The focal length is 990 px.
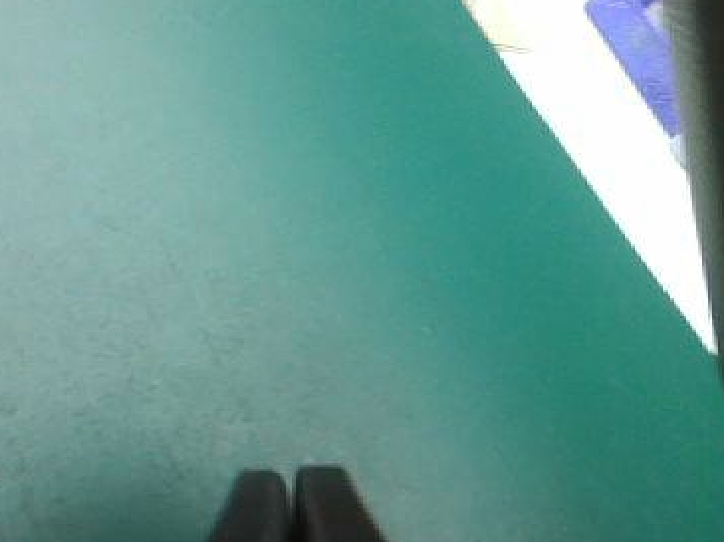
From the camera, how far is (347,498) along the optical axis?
0.351 feet

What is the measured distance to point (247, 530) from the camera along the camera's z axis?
0.322 feet

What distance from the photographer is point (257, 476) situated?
0.369 ft

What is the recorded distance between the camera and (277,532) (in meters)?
0.10

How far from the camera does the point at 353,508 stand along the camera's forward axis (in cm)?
10.4
